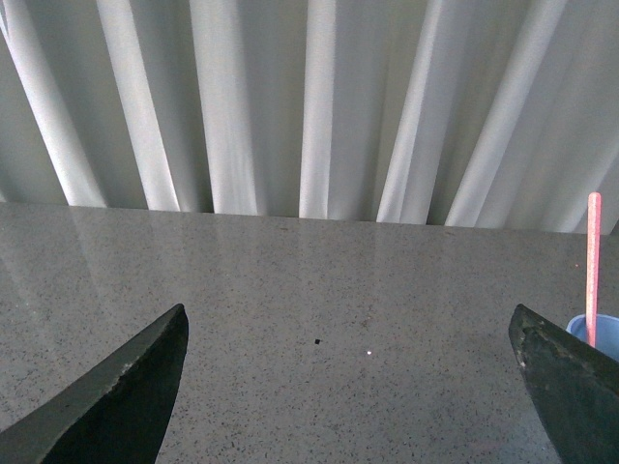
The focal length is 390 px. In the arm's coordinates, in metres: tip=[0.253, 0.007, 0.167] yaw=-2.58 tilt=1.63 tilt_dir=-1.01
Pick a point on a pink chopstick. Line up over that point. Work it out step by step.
Pink chopstick: pixel (590, 309)
Spot straight below the gripper: below the image
Gap right in the image ≈ 0.213 m
Gap up in the image ≈ 0.158 m
Image right, in the arm's axes = (cos(yaw), sin(yaw)) = (cos(-2.58), sin(-2.58)) = (-0.846, -0.533)
Image up, in the arm's axes = (-sin(yaw), cos(yaw)) = (0.533, -0.846)
Move = gap right × image right + gap up × image up = 0.213 × (-0.846, -0.533) + 0.158 × (0.533, -0.846) = (-0.096, -0.247) m
Goal = tip + move = (0.253, 0.007) + (-0.096, -0.247) = (0.157, -0.240) m
Length of the move = √((-0.096)² + (-0.247)²) = 0.265 m
Lined up before the move (within 0.02 m)? 0.265 ≥ 0.02, so no
